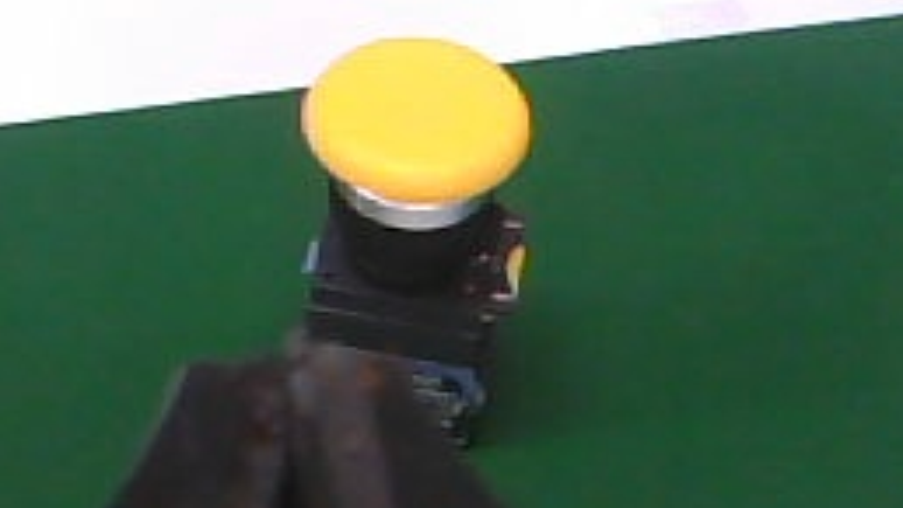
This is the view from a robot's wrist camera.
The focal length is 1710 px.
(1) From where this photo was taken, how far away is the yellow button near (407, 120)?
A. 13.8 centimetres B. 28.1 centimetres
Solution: B
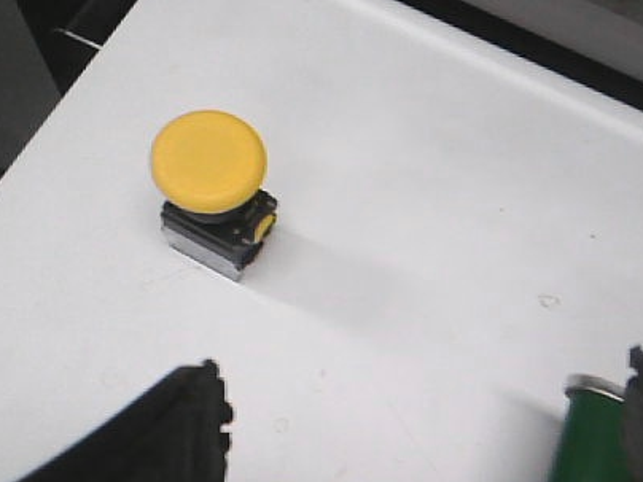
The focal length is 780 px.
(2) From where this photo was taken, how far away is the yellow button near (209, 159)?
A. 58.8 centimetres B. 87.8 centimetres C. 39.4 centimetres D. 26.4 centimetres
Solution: D
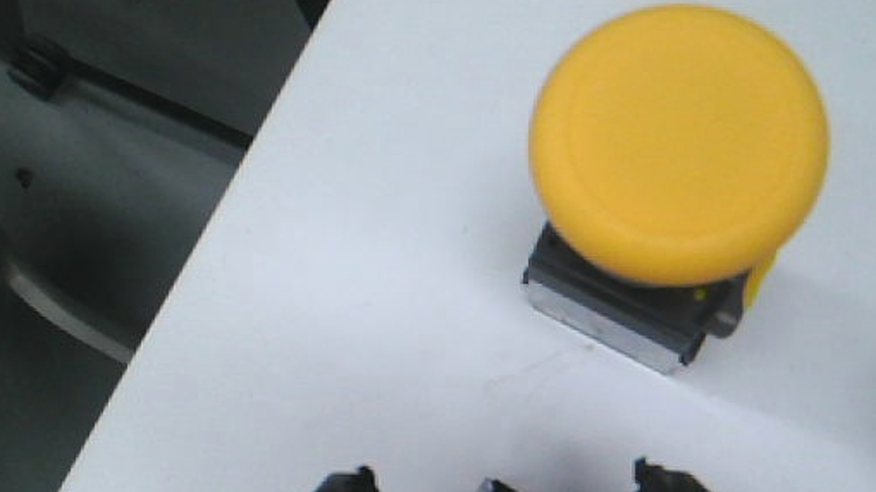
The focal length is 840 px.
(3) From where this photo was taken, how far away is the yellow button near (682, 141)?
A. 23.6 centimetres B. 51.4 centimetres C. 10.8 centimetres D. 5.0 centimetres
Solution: C
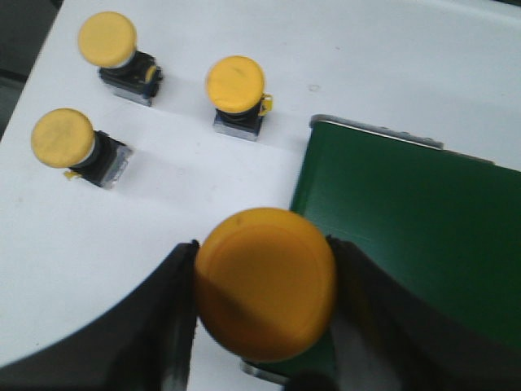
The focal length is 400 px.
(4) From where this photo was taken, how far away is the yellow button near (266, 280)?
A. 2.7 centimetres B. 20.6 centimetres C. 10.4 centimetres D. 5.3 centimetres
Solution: C
